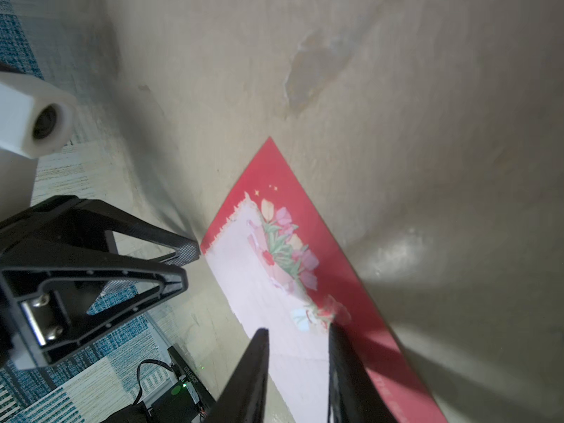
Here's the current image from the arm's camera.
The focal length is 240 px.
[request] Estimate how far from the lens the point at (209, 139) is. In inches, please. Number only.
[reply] 4.7
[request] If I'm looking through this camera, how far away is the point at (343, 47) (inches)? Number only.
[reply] 2.3
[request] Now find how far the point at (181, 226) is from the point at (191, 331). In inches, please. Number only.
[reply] 7.1
